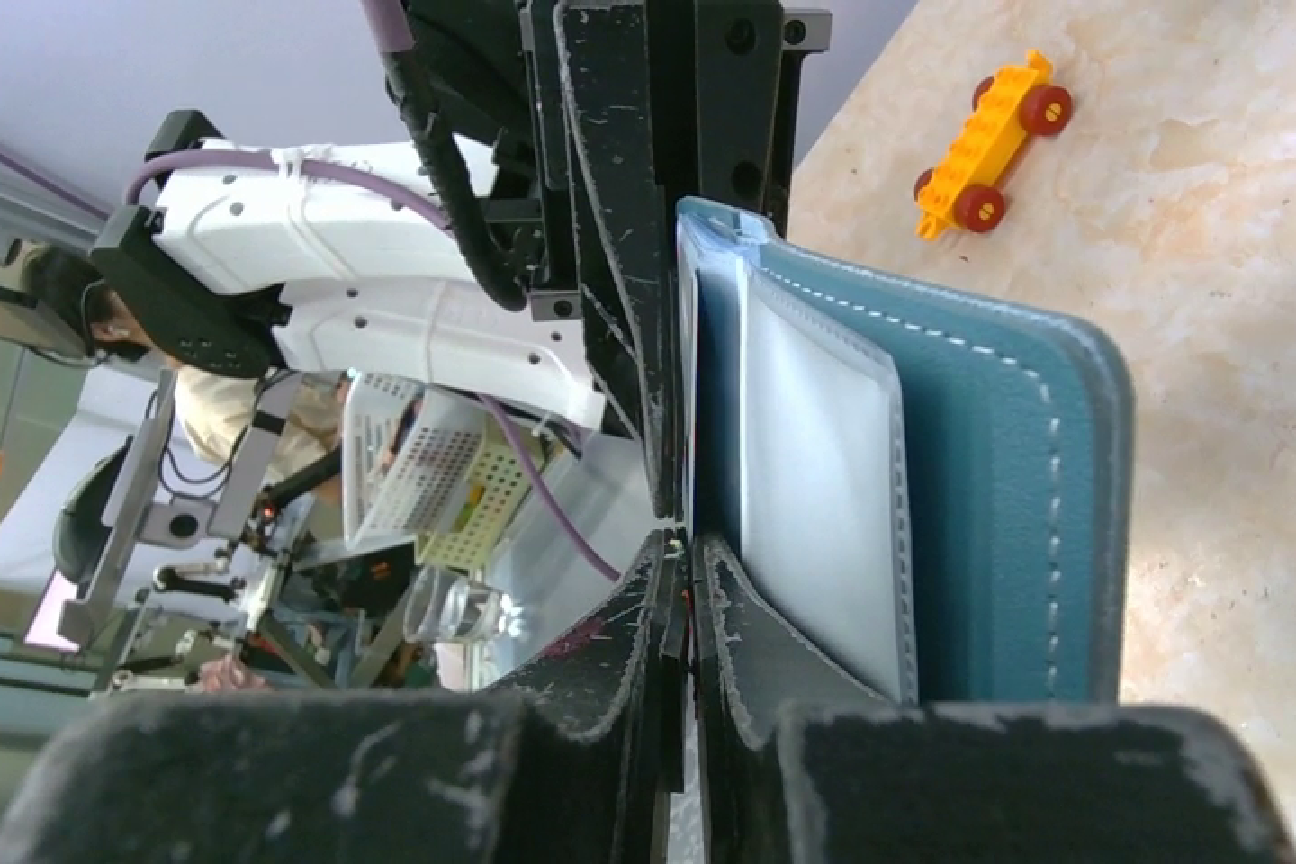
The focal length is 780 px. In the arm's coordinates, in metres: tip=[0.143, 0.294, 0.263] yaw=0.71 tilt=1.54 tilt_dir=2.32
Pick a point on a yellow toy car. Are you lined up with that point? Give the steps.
Yellow toy car: pixel (1023, 107)
Going straight down, the gripper lands at: (1259, 761)
Gap right in the image ≈ 0.030 m, after correcting for the viewing angle (in raw pixels, the point is left of the landing spot)
Gap up in the image ≈ 0.349 m
Image right, in the arm's axes = (cos(yaw), sin(yaw)) = (cos(0.71), sin(0.71)) = (0.758, 0.652)
Image up, in the arm's axes = (-sin(yaw), cos(yaw)) = (-0.652, 0.758)
Move = gap right · image right + gap up · image up = 0.030 · (0.758, 0.652) + 0.349 · (-0.652, 0.758) = (-0.205, 0.284) m
New position = tip + move = (0.143, 0.294) + (-0.205, 0.284) = (-0.062, 0.578) m
Distance to move = √((-0.205)² + 0.284²) = 0.350 m
Lined up (within 0.02 m)? 0.350 ≥ 0.02, so no
